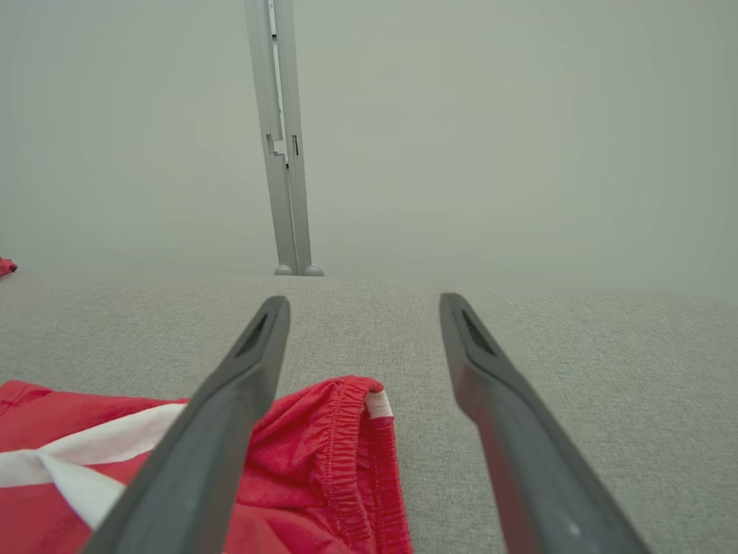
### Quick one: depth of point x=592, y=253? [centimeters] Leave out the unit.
73.1

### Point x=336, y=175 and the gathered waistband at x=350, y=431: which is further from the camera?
point x=336, y=175

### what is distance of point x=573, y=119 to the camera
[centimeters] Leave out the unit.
63.2

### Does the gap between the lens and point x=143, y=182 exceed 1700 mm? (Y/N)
N

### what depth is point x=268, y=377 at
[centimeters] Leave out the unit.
8.6

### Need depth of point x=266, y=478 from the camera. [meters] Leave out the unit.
0.204

